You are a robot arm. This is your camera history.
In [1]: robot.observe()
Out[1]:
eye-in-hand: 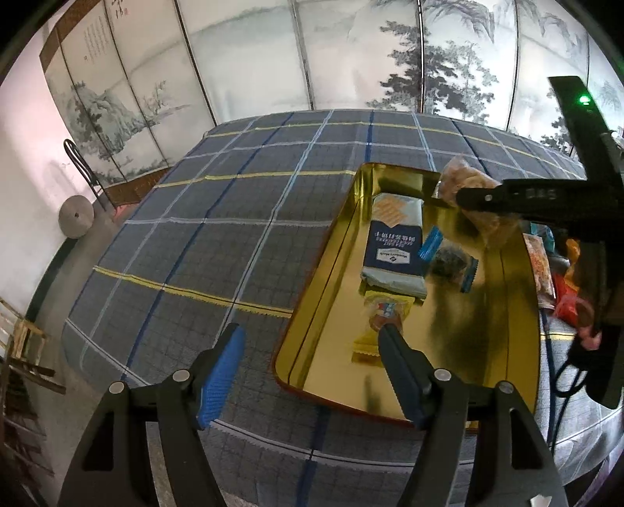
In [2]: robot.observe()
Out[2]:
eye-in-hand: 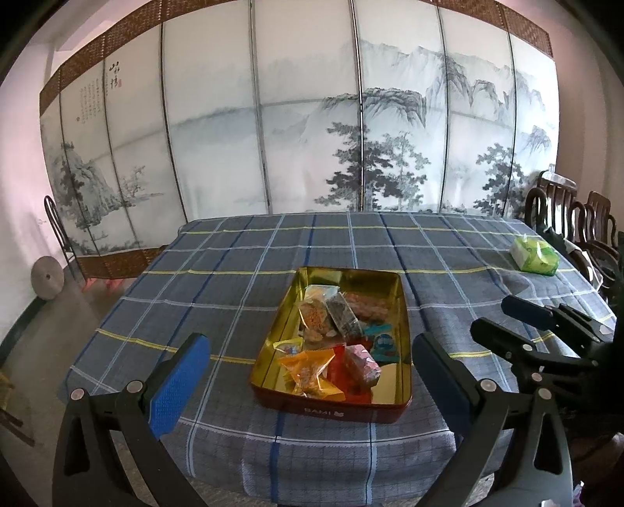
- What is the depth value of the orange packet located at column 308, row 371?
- roughly 25.4 cm
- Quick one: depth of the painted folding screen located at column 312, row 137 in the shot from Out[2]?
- roughly 103.5 cm
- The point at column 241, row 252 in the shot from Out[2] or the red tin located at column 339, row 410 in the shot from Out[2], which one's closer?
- the red tin located at column 339, row 410 in the shot from Out[2]
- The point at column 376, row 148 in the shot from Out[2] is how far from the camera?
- roughly 103.6 cm
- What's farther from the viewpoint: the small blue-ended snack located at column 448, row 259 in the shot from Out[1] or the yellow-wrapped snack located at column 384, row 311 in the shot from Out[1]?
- the small blue-ended snack
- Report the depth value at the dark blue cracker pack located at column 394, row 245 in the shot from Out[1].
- roughly 20.9 cm
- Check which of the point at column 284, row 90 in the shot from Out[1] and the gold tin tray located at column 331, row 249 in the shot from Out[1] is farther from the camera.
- the point at column 284, row 90 in the shot from Out[1]
